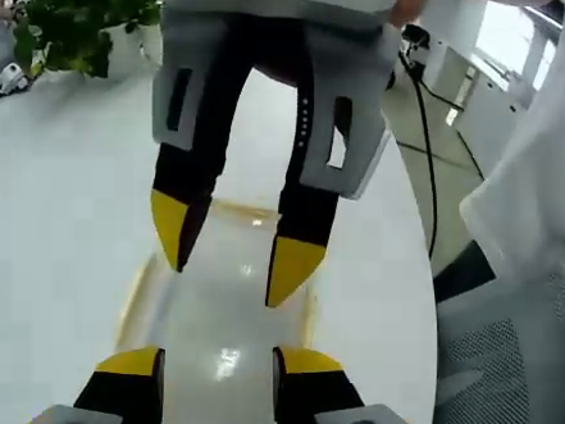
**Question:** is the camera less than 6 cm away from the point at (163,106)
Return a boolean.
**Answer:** false

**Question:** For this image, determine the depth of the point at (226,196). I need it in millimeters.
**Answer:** 294 mm from the camera.

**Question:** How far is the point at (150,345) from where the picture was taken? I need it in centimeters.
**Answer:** 18.5 cm, roughly.

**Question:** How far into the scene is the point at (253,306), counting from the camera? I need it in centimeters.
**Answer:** It's about 22.5 cm away.

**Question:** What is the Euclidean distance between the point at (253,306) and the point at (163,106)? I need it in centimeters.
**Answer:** They're about 17.9 cm apart.

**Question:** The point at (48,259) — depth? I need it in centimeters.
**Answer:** About 20.3 cm.

